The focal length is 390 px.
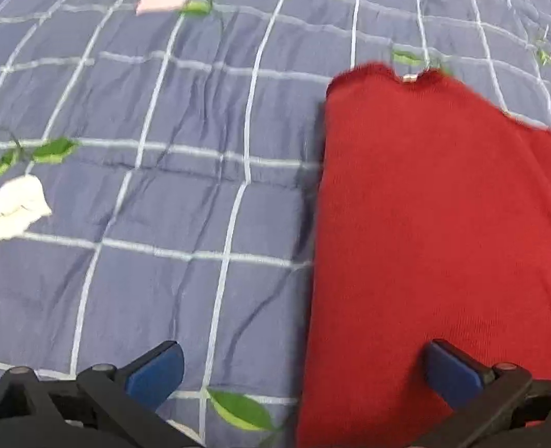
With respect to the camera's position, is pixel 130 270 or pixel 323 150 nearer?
pixel 130 270

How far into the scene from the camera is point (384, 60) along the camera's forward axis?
277mm

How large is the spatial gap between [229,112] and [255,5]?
0.388 ft

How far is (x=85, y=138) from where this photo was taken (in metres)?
0.205

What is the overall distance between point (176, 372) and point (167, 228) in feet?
0.286

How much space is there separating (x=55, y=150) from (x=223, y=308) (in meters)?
0.137

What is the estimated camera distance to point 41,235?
0.179 m

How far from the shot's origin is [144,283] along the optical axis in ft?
0.588

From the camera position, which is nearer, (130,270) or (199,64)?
(130,270)

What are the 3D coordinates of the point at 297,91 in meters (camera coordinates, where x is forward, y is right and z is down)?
(0.246, 0.014, -0.089)

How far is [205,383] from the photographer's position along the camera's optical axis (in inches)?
6.40

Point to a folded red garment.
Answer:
(456, 229)

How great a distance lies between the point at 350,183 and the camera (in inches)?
7.34

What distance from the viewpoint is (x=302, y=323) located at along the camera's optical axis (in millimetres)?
182

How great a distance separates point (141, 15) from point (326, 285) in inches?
9.59

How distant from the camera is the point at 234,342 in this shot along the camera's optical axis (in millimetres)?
173

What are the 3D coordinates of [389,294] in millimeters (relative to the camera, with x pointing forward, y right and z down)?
(165, 51, 31)

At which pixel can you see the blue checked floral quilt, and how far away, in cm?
(146, 204), 19.6 cm

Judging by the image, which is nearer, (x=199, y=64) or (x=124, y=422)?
(x=124, y=422)
